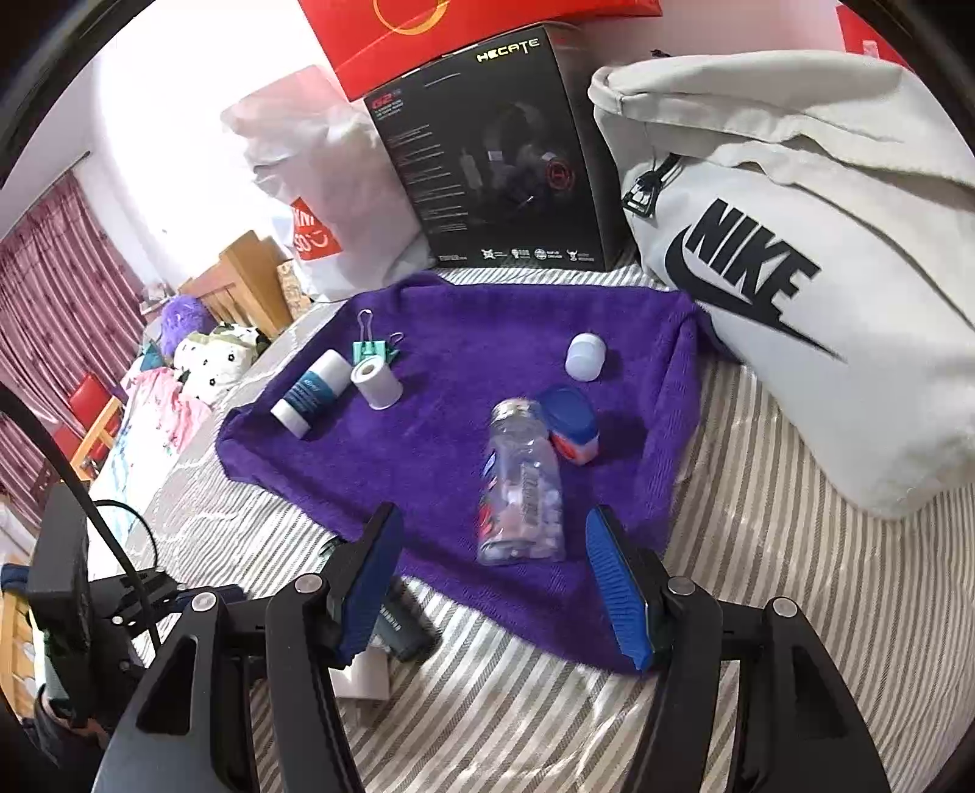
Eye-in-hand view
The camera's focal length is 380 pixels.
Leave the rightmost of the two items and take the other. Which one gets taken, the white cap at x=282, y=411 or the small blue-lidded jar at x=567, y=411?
the white cap
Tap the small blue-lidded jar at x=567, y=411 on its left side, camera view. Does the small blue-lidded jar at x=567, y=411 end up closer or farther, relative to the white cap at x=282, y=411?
farther
